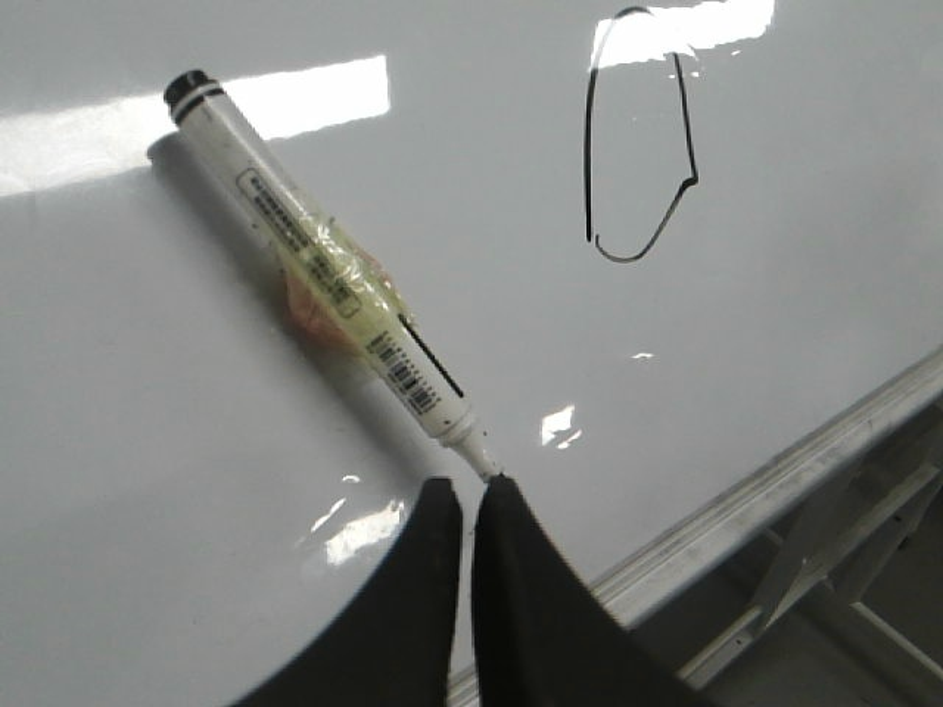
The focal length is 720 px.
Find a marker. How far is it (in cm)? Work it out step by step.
Position in the image: (318, 254)
Edges: (173, 81), (501, 469)
Span in pixels = √((501 − 173)² + (469 − 81)²) = 508 px
True span ≈ 14.0 cm
Depth = focal length × true span ÷ span in pixels = 720 × 14.0 ÷ 508 = 19.8 cm
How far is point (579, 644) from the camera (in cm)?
7.1
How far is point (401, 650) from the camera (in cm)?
6.8
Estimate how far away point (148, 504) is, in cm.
17.4
